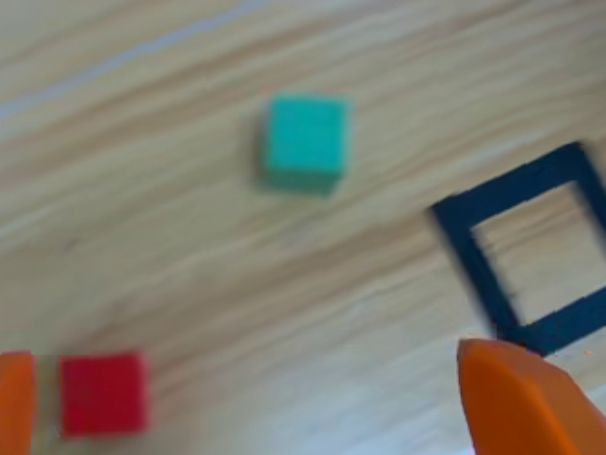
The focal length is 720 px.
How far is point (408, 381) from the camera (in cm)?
39.0
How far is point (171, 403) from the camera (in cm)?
38.9
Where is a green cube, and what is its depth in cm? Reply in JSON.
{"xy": [304, 148], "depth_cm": 36.6}
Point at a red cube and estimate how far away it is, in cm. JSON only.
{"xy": [102, 388], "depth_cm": 36.7}
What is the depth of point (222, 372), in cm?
39.1
